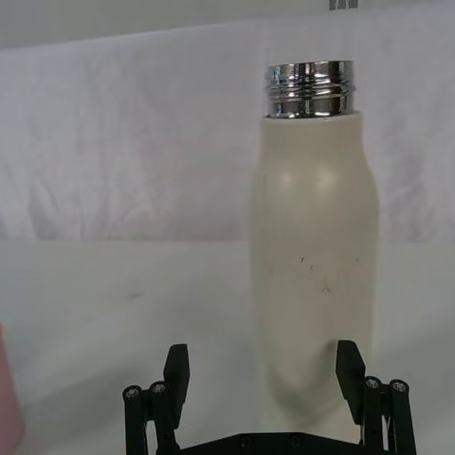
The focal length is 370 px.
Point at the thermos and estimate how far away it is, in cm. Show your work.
Location: (313, 257)
Edge pixels: (249, 245), (376, 251)
Apparent span = sqrt((376 - 249)^2 + (251 - 245)^2) = 127 px
Real span: about 6.6 cm
Depth = focal length * real span / apparent span = 370 * 6.6 / 127 = 19.2 cm
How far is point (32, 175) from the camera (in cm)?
66.9
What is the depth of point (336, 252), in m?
0.173
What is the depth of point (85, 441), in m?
0.257
